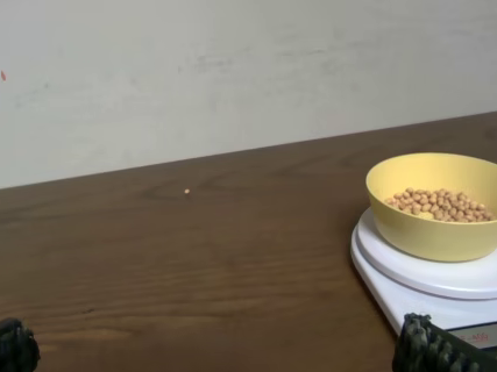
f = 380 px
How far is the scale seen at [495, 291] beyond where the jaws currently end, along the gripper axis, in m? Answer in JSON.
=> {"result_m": 0.150}
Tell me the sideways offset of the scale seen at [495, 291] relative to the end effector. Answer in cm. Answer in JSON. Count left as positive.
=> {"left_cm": -20.3}
